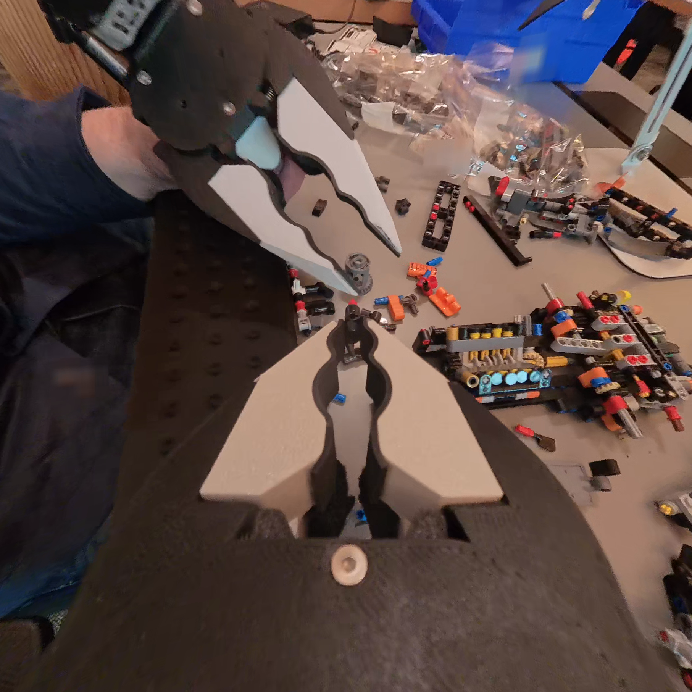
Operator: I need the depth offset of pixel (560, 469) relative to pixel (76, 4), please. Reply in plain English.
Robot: From the camera, pixel (560, 469) is more distant than pixel (76, 4) by 7.4 centimeters.
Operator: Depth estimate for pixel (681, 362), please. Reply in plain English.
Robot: The camera sees pixel (681, 362) at a depth of 21.6 centimeters.
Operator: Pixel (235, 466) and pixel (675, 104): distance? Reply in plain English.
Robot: A string stretched from pixel (235, 466) to pixel (675, 104) would measure 263.0 centimeters.
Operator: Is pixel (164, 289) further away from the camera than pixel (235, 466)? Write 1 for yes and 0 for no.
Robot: 1
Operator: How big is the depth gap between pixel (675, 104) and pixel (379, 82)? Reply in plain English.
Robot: In this image, pixel (675, 104) is behind pixel (379, 82) by roughly 119.6 centimeters.
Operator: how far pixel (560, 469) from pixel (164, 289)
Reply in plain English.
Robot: The actual distance between pixel (560, 469) and pixel (164, 289) is close to 28.7 centimeters.
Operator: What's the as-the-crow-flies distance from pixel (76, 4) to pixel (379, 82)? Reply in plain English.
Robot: The 3D distance between pixel (76, 4) and pixel (379, 82) comes to 36.7 centimeters.
